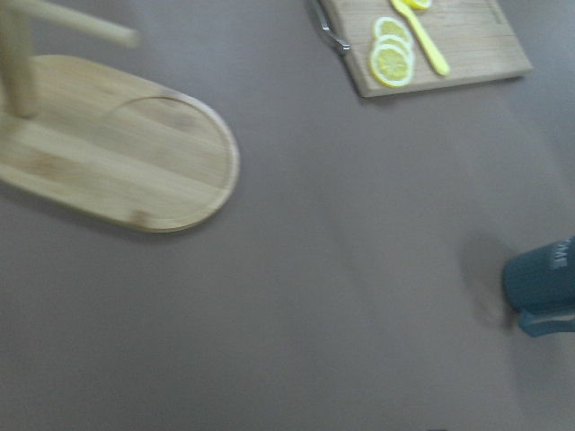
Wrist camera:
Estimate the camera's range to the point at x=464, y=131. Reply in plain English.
I'd estimate 54.8 cm.
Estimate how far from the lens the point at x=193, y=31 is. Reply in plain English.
Maybe 43.8 cm.
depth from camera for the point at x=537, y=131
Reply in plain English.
61.1 cm from the camera.
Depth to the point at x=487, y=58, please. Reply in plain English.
The camera is 59.7 cm from the point at x=487, y=58.
